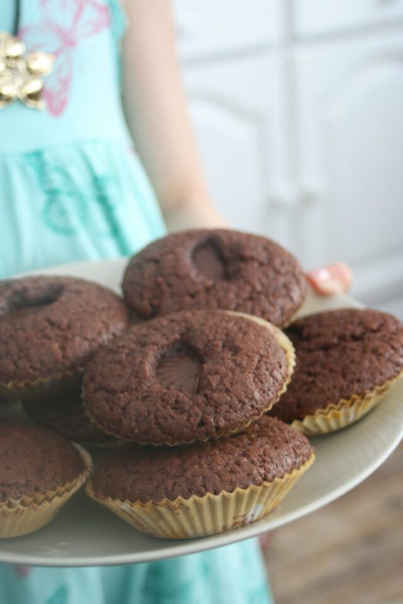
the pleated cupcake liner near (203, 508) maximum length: 7 centimeters
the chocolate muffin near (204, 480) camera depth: 36 centimeters
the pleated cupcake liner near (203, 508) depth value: 36 centimeters
